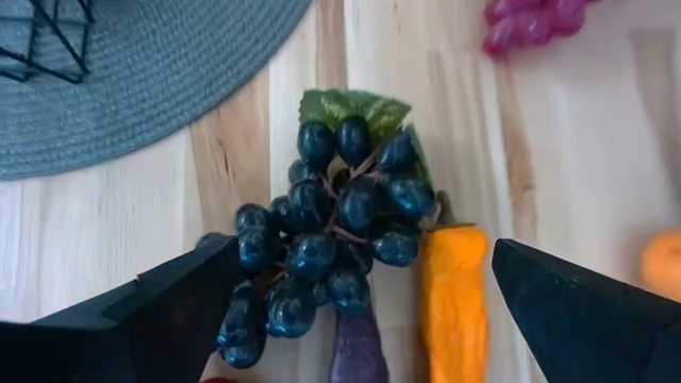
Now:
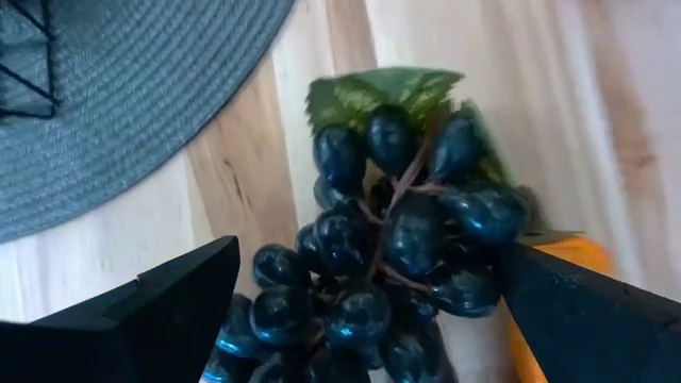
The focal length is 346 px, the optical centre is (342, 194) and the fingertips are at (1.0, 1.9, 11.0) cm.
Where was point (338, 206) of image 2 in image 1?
[308, 179]
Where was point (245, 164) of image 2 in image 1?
[235, 147]
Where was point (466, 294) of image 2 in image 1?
[393, 247]
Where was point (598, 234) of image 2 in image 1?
[490, 231]
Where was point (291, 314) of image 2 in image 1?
[263, 246]
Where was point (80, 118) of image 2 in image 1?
[102, 88]
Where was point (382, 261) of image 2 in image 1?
[335, 224]
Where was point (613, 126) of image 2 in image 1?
[508, 159]
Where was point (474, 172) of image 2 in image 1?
[407, 169]
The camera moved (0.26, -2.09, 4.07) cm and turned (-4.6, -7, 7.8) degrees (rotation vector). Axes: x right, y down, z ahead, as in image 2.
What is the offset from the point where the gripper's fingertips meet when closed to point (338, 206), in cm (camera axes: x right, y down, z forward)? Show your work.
In image 1: (308, 179)
Lens distortion: small
With the camera's turn undone = (308, 179) rotated by (4.6, 7, -7.8) degrees = (347, 153)
Shift in y = 153 - 206 = -53 px
Pixels from centre = 153 - 194 = -41 px
Depth = (focal length × move down - pixels from centre × move ahead) / shift = (346 × (-2.09) - (-41) × 4.07) / (-53) = (-723.14 - (-166.87)) / (-53) = -556.27 / (-53) = 10.5 cm
Right of the camera = (x - centre x) × depth / focal length = (338 - 342) × 10.5 / 346 = -0.1 cm
Down from the camera = (y - centre y) × depth / focal length = (206 - 194) × 10.5 / 346 = 0.4 cm
Offset = (right, down, depth) - fingertips = (-0.1, 0.4, 10.5) - (1.0, 1.9, 11.0) = (-1.1, -1.5, -0.5) cm
Would closing now pinch that exact spot? maybe
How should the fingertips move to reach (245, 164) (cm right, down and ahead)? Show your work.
In image 1: (235, 147)
Lens distortion: small
With the camera's turn undone = (235, 147) rotated by (4.6, 7, -7.8) degrees = (272, 132)
Shift in y = 132 - 164 = -32 px
Pixels from centre = 132 - 194 = -62 px
Depth = (focal length × move down - pixels from centre × move ahead) / shift = (346 × (-2.09) - (-62) × 4.07) / (-32) = (-723.14 - (-252.34)) / (-32) = -470.8 / (-32) = 14.7 cm
Right of the camera = (x - centre x) × depth / focal length = (245 - 342) × 14.7 / 346 = -4.1 cm
Down from the camera = (y - centre y) × depth / focal length = (164 - 194) × 14.7 / 346 = -1.3 cm
Offset = (right, down, depth) - fingertips = (-4.1, -1.3, 14.7) - (1.0, 1.9, 11.0) = (-5.1, -3.2, 3.7) cm
Would closing now pinch that exact spot? no
